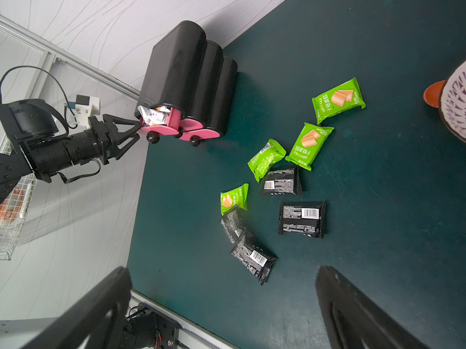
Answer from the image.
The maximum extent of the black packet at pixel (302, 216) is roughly 2.8 in.
